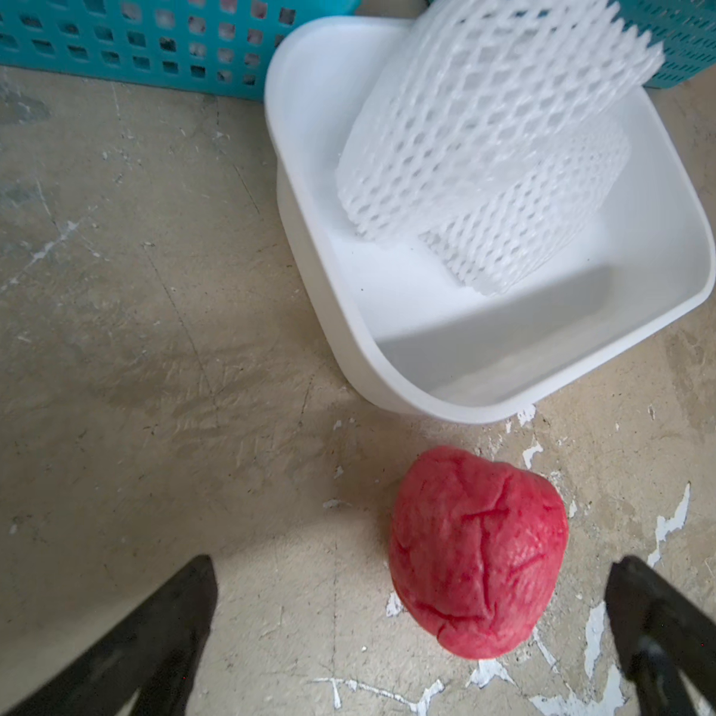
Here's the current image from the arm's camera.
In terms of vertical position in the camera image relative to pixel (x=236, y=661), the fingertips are further up.
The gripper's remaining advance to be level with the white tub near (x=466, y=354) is 137mm.
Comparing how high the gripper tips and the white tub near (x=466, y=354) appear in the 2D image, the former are lower.
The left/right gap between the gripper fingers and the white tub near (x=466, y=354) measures 28mm to the right.
